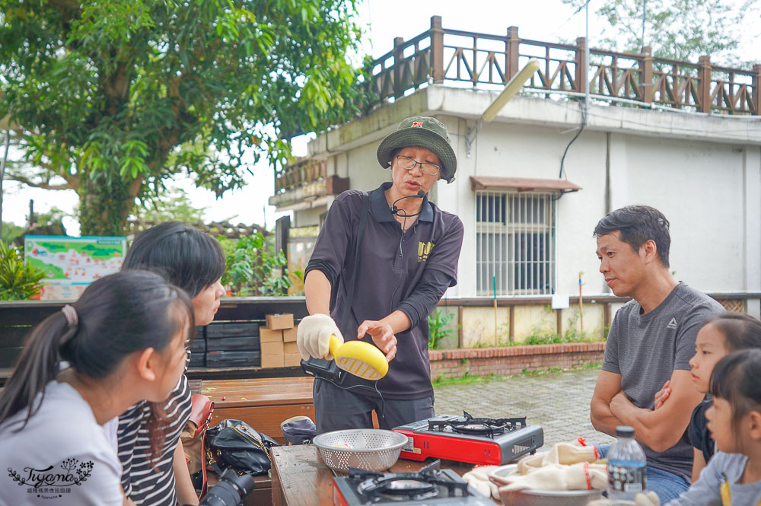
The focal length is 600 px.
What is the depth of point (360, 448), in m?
1.928
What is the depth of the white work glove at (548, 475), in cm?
163.2
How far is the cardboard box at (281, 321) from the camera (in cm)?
531.2
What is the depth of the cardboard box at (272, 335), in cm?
534.8
